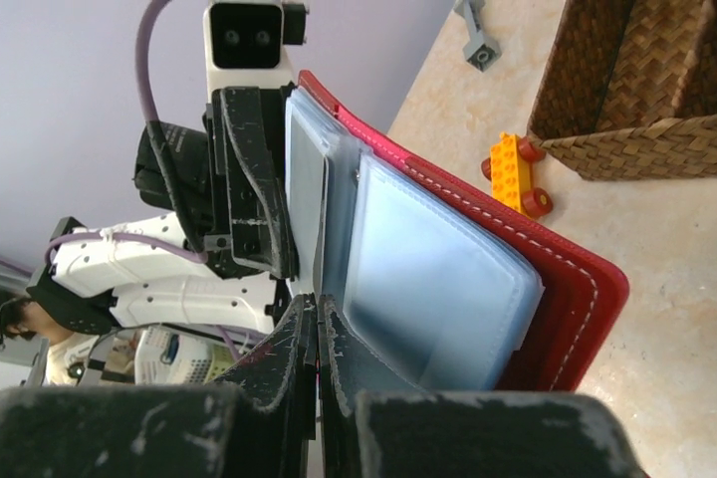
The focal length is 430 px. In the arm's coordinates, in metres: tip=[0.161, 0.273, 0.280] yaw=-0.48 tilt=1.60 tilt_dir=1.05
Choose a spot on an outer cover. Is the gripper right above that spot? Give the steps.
Outer cover: pixel (587, 288)
Spot straight below the gripper: (702, 440)
Offset right in the image ≈ 0.077 m (measured parallel to the ground, though from here the point appears left of the landing spot)
Offset up in the image ≈ -0.038 m (measured parallel to the ground, though from here the point appears above the landing spot)
Image right, in the arm's axes = (cos(yaw), sin(yaw)) = (cos(-0.48), sin(-0.48)) = (0.887, -0.462)
Image up, in the arm's axes = (-sin(yaw), cos(yaw)) = (0.462, 0.887)
Move = offset right · image right + offset up · image up = 0.077 · (0.887, -0.462) + (-0.038) · (0.462, 0.887) = (0.051, -0.069) m
New position = tip + move = (0.161, 0.273) + (0.051, -0.069) = (0.212, 0.204) m
Distance to move = √(0.051² + (-0.069)²) = 0.086 m
Lined up (within 0.02 m)? 0.086 ≥ 0.02, so no
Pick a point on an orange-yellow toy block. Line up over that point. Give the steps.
Orange-yellow toy block: pixel (508, 166)
Spot straight below the gripper: (702, 440)
Offset right in the image ≈ -0.018 m
Offset up in the image ≈ 0.259 m
Image right, in the arm's axes = (cos(yaw), sin(yaw)) = (cos(-0.48), sin(-0.48)) = (0.887, -0.462)
Image up, in the arm's axes = (-sin(yaw), cos(yaw)) = (0.462, 0.887)
Move = offset right · image right + offset up · image up = -0.018 · (0.887, -0.462) + 0.259 · (0.462, 0.887) = (0.104, 0.238) m
New position = tip + move = (0.161, 0.273) + (0.104, 0.238) = (0.265, 0.511) m
Distance to move = √(0.104² + 0.238²) = 0.260 m
Lined up already (within 0.02 m)? 0.260 ≥ 0.02, so no
